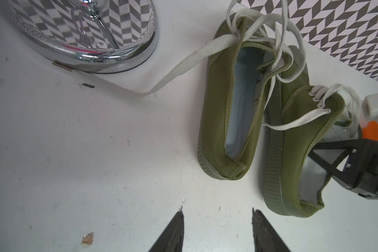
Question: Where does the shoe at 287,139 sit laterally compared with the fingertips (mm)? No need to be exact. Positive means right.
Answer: 127

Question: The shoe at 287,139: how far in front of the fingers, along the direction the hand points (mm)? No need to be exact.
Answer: 127

